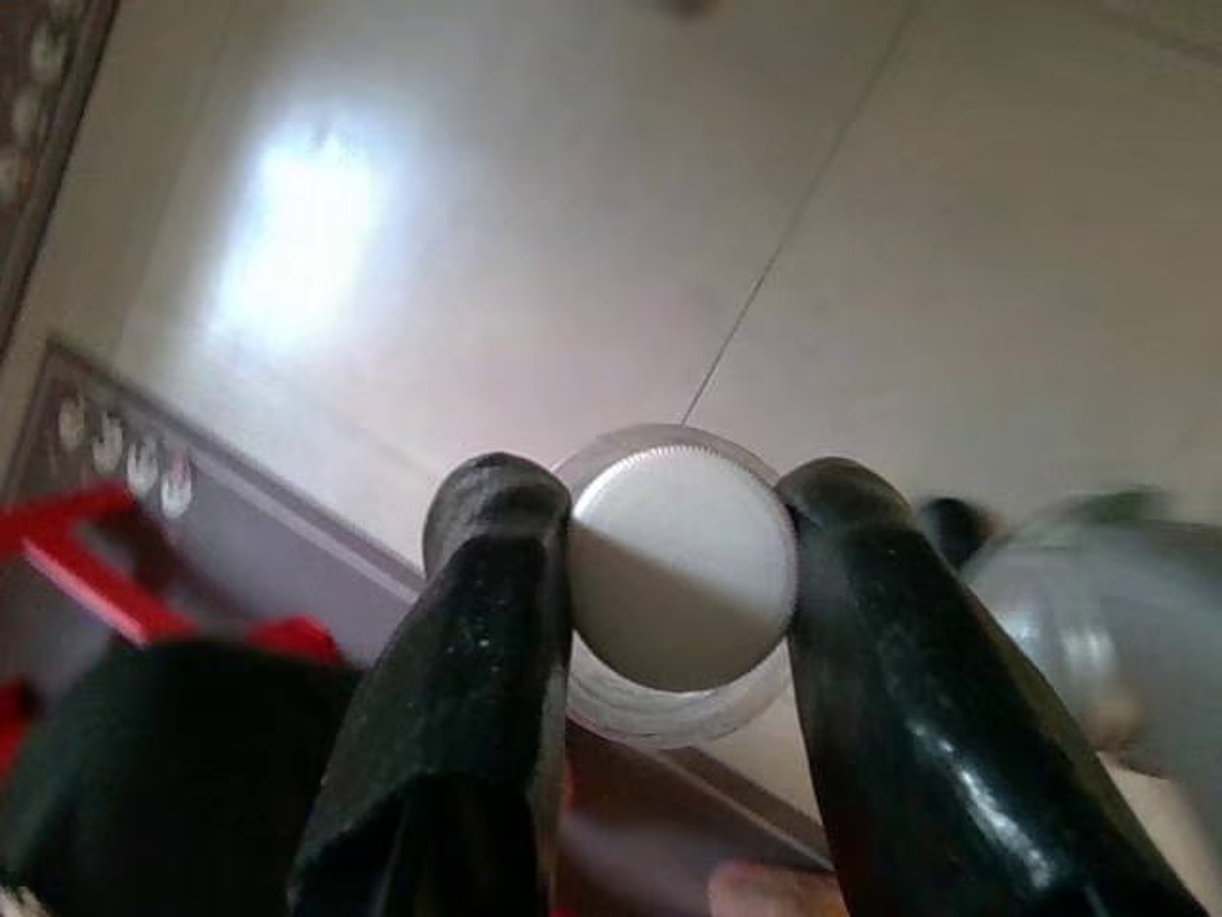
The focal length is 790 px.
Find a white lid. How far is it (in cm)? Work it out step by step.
Pixel: (680, 543)
Opposite edges: (682, 446), (682, 690)
Size in the image = 690 − 446 = 244 px
Real size ≈ 2.7 cm
Distance from the camera = focal length × real size / size in the image = 790 × 2.7 / 244 = 8.7 cm
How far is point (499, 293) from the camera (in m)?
0.73
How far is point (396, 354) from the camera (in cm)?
76.6
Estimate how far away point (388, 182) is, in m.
0.75
